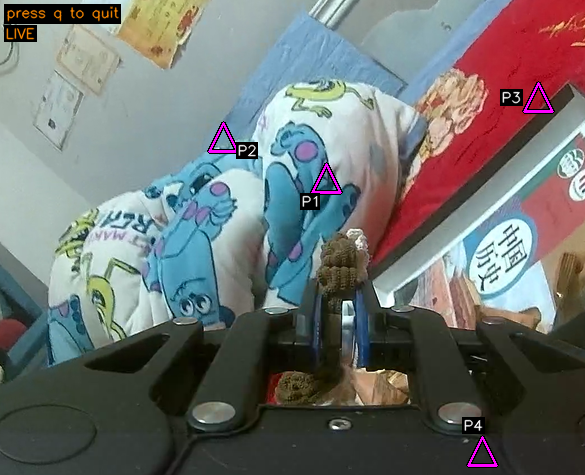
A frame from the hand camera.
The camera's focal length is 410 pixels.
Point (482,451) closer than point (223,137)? Yes
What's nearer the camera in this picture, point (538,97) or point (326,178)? Point (538,97)
